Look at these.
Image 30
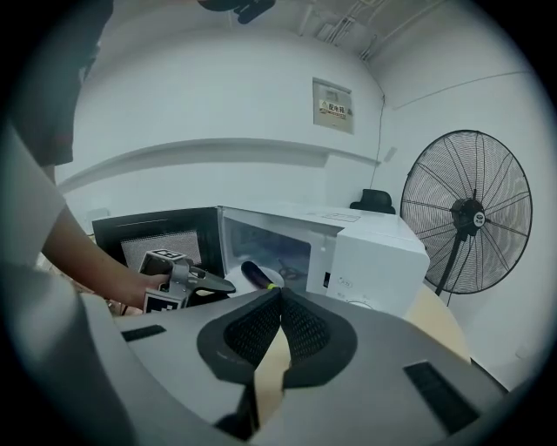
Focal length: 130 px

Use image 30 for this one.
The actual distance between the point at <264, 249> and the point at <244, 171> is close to eight hundred forty-nine millimetres.
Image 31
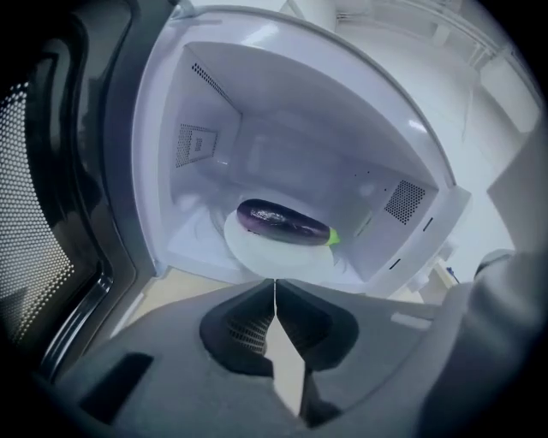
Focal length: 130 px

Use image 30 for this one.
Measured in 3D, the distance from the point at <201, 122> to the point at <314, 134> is nine hundred fifty millimetres.
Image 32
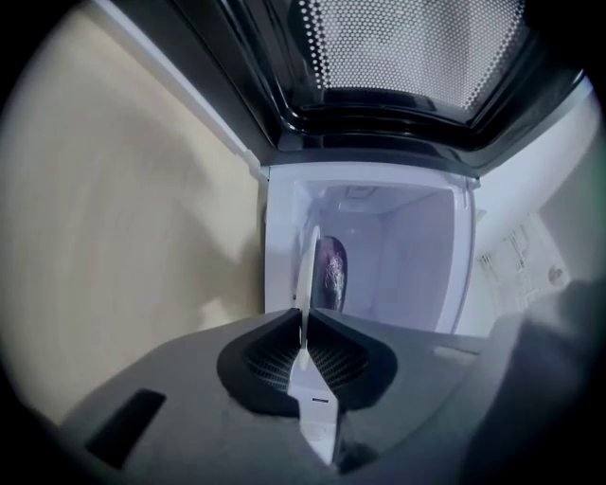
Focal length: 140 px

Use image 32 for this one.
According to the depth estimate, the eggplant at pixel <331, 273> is one hundred forty-six millimetres from the camera.
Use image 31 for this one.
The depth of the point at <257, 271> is one hundred forty-three millimetres.
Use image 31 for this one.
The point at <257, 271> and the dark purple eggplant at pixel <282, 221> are sixty-seven millimetres apart.
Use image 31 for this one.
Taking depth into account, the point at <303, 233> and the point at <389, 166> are two hundred four millimetres apart.
